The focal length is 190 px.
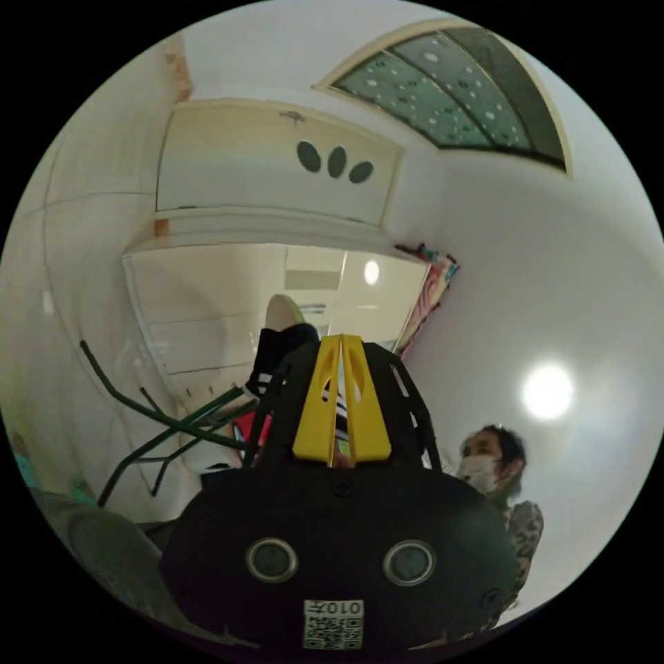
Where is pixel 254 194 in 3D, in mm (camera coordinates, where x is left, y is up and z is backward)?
(770, 1382, -1457)

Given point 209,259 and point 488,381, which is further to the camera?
point 488,381

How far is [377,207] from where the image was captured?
6.644ft

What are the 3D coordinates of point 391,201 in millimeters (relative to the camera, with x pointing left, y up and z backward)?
(-703, 1700, -1986)

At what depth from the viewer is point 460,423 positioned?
8.729 ft

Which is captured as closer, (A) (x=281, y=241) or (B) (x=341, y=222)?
(A) (x=281, y=241)

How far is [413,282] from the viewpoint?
2.08 meters

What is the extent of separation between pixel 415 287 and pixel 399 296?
25.3cm

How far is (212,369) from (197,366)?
0.15m

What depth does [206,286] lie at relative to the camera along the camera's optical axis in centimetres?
116.7

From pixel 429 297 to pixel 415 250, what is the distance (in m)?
0.72

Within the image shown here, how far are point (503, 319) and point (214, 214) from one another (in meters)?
3.38

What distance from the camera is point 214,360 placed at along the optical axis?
157.8cm

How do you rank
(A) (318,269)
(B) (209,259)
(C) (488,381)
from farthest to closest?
(C) (488,381), (A) (318,269), (B) (209,259)

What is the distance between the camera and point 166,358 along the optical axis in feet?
4.33

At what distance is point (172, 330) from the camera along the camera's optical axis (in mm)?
1219

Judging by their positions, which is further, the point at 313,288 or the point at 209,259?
the point at 313,288

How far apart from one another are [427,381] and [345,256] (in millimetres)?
2721

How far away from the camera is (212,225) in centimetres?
143.7

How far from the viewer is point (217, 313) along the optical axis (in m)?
1.34

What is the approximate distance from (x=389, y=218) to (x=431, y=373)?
2.53 m

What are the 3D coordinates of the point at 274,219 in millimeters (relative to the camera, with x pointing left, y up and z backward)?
(602, 1190, -1667)

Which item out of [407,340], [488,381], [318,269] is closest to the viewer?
[318,269]
